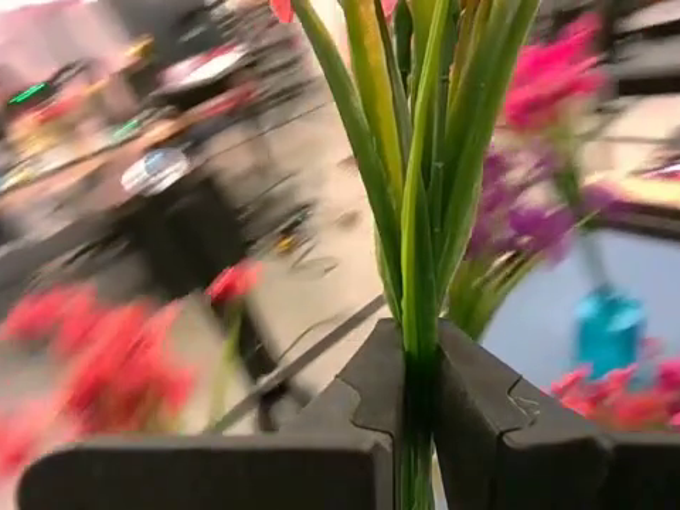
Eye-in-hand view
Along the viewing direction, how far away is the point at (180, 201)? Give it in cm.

About 249.9 cm.

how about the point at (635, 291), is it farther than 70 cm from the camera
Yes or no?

No.

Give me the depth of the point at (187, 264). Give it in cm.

About 262.2 cm.

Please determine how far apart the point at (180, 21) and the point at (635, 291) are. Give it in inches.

About 118.1 in.

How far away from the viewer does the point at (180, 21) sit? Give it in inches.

About 111.2 in.

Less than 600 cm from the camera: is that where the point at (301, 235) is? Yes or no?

Yes.

